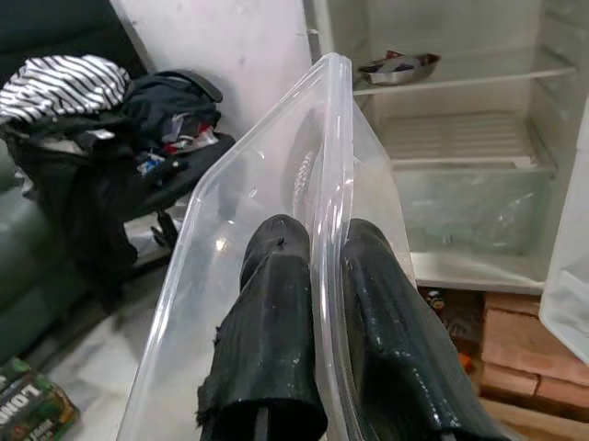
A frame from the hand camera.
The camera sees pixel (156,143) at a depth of 106.0 cm.
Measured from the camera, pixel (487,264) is 83.8 cm away.
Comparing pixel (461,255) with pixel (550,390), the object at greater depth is pixel (461,255).
